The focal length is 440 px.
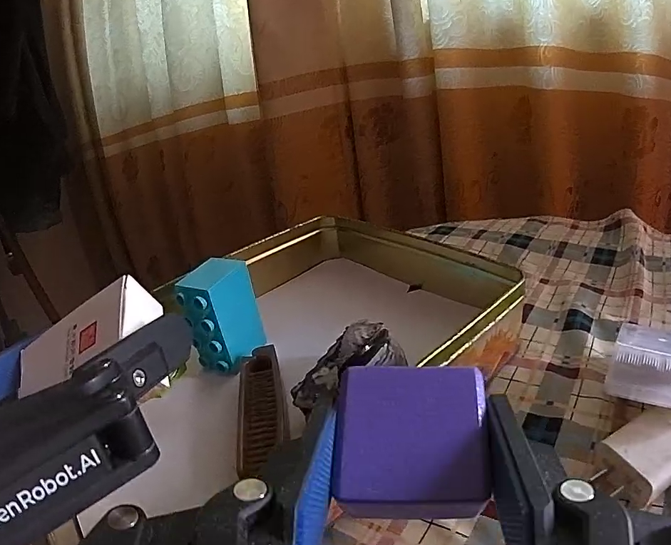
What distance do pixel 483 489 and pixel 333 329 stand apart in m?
0.217

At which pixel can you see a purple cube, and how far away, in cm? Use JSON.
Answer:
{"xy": [411, 441], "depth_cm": 9.7}

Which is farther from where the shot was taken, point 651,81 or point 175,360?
point 651,81

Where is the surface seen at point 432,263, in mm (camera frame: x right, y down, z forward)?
(69, -7, 310)

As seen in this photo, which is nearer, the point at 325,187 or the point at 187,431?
the point at 187,431

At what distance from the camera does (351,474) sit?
9.4 cm

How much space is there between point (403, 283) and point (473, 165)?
0.408m

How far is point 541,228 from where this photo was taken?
1.294ft

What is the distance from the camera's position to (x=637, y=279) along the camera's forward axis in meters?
0.285

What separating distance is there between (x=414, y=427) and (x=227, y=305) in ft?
0.599

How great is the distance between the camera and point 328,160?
2.544 ft

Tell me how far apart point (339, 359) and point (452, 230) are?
0.836 ft

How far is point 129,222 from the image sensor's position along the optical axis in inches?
53.40

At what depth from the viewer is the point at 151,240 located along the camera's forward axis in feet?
4.393

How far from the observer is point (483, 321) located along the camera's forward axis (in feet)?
0.698

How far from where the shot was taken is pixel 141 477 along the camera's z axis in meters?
0.204

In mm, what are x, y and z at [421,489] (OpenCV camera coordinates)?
(18, 49, 89)

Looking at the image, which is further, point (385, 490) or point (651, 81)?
point (651, 81)
